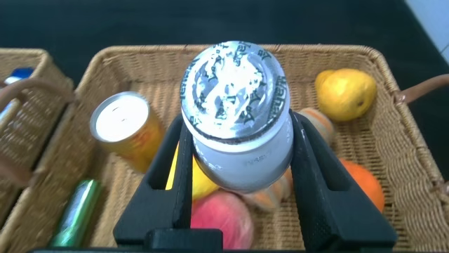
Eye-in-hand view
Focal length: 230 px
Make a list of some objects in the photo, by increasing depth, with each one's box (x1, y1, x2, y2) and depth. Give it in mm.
1. orange fruit: [340, 158, 385, 212], 206 mm
2. yellow lemon: [166, 145, 219, 200], 213 mm
3. orange can: [90, 91, 165, 173], 227 mm
4. green battery: [50, 180, 100, 247], 248 mm
5. wicker basket: [0, 46, 449, 252], 276 mm
6. yellow lemon: [316, 69, 377, 122], 282 mm
7. wicker basket: [0, 48, 73, 238], 303 mm
8. yellow lemon: [315, 70, 335, 90], 327 mm

